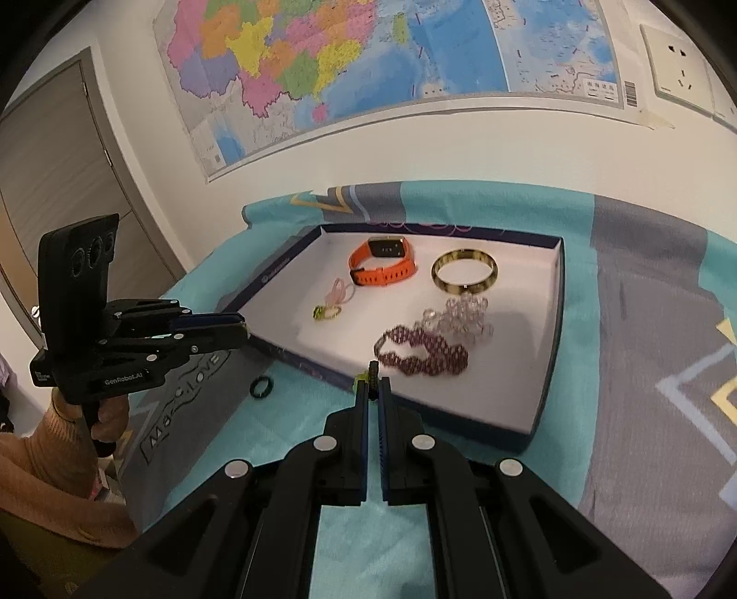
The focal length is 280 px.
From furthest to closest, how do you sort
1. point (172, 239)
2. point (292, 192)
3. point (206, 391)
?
point (172, 239) → point (292, 192) → point (206, 391)

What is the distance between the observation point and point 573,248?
22.3 centimetres

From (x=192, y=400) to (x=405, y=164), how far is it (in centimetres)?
38.9

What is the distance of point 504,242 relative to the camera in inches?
9.44

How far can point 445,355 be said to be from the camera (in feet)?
0.609

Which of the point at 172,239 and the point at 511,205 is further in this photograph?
the point at 172,239

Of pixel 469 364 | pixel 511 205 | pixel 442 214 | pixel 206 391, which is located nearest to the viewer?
pixel 469 364

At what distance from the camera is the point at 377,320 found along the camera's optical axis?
9.41 inches

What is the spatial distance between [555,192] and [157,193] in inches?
58.56

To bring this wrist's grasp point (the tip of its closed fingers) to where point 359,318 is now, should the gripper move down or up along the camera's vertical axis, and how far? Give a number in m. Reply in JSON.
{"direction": "up", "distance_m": 0.037}

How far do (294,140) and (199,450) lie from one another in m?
0.479

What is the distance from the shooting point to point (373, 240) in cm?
29.6

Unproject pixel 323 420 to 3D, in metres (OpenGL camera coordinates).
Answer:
(-0.033, -0.071, -0.186)

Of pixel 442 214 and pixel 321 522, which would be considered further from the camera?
pixel 442 214

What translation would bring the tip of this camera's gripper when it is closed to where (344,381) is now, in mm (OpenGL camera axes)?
(-18, -4, -51)

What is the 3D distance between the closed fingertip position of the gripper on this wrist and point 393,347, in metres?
0.087

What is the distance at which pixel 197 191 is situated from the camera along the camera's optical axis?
28.82 inches

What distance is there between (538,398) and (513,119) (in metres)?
0.287

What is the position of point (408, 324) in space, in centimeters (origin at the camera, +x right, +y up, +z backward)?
(3.0, -0.5, -22.6)

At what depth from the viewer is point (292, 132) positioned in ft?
1.309

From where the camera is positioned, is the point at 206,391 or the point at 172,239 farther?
the point at 172,239

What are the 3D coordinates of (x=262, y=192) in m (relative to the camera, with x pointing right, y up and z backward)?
(-0.245, 0.285, -0.560)

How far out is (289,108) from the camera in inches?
14.23

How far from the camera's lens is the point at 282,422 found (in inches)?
7.63

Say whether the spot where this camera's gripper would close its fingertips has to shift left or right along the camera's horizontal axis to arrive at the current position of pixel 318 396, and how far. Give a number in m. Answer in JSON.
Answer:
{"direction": "left", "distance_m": 0.040}

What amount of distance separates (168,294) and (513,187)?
24.19 inches

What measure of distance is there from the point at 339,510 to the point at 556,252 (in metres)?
0.266
